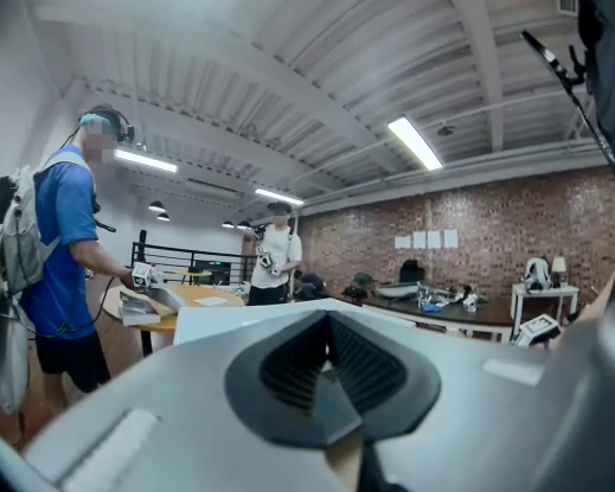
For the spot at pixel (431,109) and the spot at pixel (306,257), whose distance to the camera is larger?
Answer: My answer is the spot at pixel (306,257).
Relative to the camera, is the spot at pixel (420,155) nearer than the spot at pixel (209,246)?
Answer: yes
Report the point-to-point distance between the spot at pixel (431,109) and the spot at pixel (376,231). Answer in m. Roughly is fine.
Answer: My estimate is 2.4 meters.
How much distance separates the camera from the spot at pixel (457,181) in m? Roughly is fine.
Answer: 2.3 meters from the camera.
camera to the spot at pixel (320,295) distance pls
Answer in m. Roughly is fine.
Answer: About 4.2 meters from the camera.
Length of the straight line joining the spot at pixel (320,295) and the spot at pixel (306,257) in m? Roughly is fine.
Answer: Close to 1.3 meters.
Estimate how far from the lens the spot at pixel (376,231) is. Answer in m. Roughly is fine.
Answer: About 3.5 meters from the camera.
